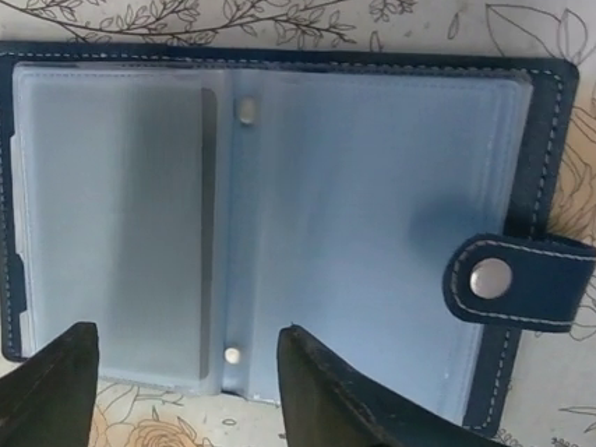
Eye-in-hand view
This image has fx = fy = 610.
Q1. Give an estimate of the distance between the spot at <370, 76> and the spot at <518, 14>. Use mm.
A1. Approx. 36 mm.

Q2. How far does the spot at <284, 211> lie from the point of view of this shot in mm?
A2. Approx. 169 mm.

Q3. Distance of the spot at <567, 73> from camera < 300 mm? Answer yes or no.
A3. Yes.

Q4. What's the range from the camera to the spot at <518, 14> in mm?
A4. Approx. 160 mm.

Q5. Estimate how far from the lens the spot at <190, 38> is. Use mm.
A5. Approx. 167 mm.

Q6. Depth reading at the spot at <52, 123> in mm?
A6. Approx. 162 mm.

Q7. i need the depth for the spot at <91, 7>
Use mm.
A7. Approx. 167 mm.

